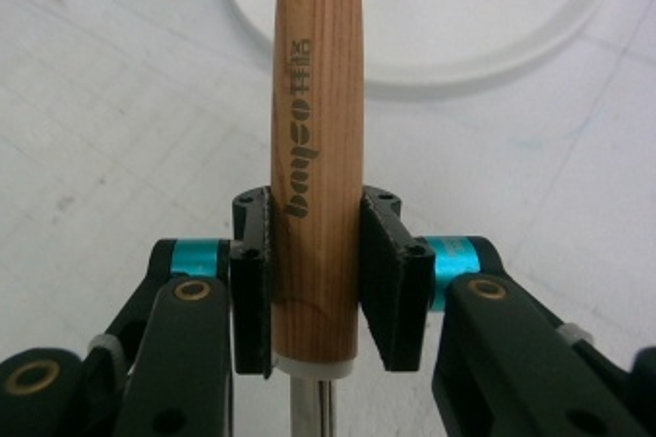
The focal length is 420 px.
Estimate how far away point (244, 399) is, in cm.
15.7
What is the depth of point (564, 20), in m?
0.20
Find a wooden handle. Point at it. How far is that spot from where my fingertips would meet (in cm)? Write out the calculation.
Where the fingertips would meet: at (301, 231), depth ≈ 11.2 cm
Wooden handle: at (318, 24), depth ≈ 8.7 cm
Forward = object depth − fingertip depth = 8.7 − 11.2 = -2.5 cm
Right of the fingertips ≈ 0.1 cm
Down from the fingertips ≈ -4.4 cm
Straight-line distance = √(forward² + right² + down²) = √((-2.5)² + 0.1² + (-4.4)²) = 5.1 cm
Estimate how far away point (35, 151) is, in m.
0.22
